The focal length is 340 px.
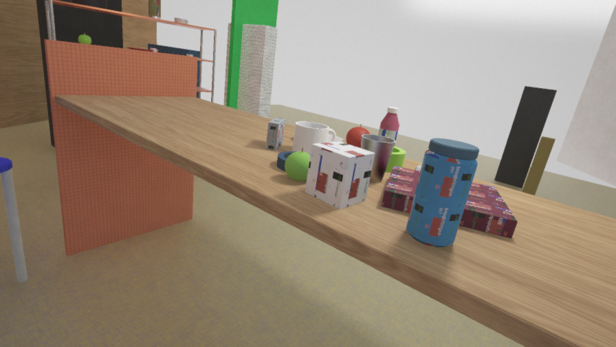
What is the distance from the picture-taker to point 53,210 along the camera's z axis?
1741 millimetres

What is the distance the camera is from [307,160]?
663 mm

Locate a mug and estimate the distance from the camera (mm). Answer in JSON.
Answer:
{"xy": [310, 135], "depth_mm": 854}

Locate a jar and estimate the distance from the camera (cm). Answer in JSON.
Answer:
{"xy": [442, 191], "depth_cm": 46.5}

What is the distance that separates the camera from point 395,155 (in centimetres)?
82.6

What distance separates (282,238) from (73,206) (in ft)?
3.09

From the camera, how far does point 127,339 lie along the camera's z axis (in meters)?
1.06

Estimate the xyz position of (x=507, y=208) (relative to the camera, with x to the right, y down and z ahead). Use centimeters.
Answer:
(35.5, 6.3, 60.0)

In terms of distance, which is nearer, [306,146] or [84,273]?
[306,146]

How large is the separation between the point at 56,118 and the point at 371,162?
4.018ft

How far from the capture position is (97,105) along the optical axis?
113.1 cm

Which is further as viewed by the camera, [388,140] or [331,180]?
[388,140]

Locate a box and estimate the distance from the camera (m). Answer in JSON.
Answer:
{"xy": [275, 133], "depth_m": 0.868}

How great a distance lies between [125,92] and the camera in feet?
4.56

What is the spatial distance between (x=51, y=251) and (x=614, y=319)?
5.813 feet

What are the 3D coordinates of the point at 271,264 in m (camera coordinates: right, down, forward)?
(-0.166, 0.416, 1.550)

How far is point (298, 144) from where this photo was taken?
873mm

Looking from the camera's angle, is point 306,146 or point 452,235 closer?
point 452,235

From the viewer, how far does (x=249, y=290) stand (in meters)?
1.36

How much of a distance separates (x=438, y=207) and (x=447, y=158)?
0.07 metres
